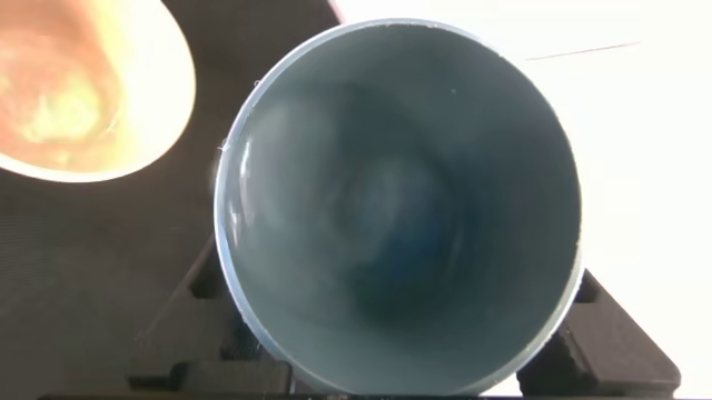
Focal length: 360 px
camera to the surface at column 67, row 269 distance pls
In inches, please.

8

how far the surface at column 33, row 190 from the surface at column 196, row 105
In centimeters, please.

10

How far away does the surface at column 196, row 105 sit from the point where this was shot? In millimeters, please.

249

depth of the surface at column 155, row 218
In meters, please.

0.24

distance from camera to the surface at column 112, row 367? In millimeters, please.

229

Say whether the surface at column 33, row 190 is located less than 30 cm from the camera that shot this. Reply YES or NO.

YES

